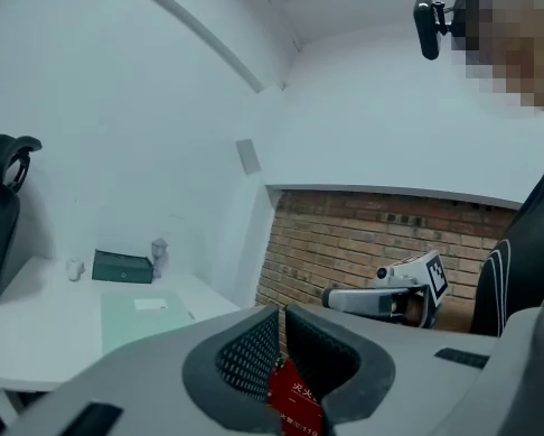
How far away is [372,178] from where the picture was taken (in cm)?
70.2

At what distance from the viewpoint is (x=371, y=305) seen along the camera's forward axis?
0.509 ft

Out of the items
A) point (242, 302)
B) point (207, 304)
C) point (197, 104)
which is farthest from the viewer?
point (242, 302)

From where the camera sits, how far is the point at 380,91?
754 mm

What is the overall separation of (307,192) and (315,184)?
0.189 meters

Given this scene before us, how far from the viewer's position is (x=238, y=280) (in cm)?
99.1

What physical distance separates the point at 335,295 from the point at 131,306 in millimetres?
577

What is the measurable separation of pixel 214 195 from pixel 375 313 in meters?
0.967

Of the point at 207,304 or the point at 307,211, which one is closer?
the point at 207,304

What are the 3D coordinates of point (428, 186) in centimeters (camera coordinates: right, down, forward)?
(65.0, -13.6, 54.7)

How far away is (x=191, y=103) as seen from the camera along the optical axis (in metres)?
0.779

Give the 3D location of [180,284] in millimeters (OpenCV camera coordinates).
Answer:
(-434, 311, 719)

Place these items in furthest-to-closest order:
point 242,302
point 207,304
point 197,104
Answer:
1. point 242,302
2. point 197,104
3. point 207,304

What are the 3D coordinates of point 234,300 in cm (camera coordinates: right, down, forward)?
(-23.4, 51.1, 96.9)

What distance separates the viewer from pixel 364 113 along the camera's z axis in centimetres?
78.9

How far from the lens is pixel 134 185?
0.637 m

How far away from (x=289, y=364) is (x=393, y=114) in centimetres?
136.4

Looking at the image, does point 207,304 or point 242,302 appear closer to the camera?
point 207,304

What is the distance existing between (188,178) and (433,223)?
48.87 inches

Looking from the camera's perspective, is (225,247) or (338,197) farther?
(225,247)

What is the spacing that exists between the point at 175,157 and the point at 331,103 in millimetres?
977

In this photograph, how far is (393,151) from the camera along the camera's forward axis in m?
0.663

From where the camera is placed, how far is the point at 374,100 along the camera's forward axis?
76.6cm
